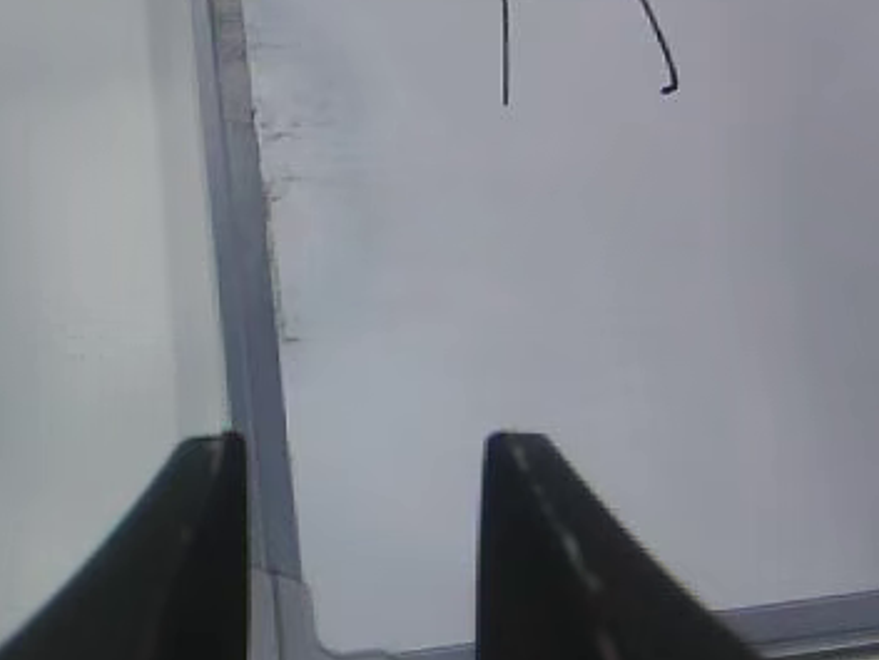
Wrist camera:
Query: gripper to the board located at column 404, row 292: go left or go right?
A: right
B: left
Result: A: right
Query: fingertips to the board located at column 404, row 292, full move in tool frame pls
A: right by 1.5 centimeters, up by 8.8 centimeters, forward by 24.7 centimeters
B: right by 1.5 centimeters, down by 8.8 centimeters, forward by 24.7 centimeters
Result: B: right by 1.5 centimeters, down by 8.8 centimeters, forward by 24.7 centimeters
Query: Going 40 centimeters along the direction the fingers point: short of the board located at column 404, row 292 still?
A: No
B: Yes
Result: A: No
